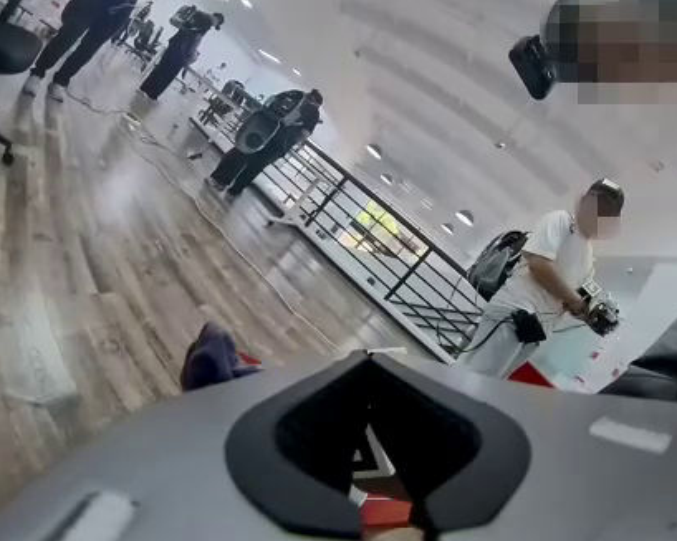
**Which of the cloth located at (214, 354) and the surface at (267, 310) is at the greater distance from the camera? Reply in plain English.**
Seen from the camera, of the cloth located at (214, 354) and the surface at (267, 310) the further one is the surface at (267, 310).

**From the camera, how far is the surface at (159, 85), in m? A rough figure will do. Reply in plain English.**
Judging by eye, the surface at (159, 85) is 2.5 m from the camera.

**Range to the surface at (254, 330), in m? A rough figure will do. Reply in plain English.**
The distance between the lens and the surface at (254, 330) is 1.3 m.

**Depth estimate for the surface at (225, 224), please. Use m. A rough figure will do. Reply in plain English.**
The depth of the surface at (225, 224) is 1.9 m.

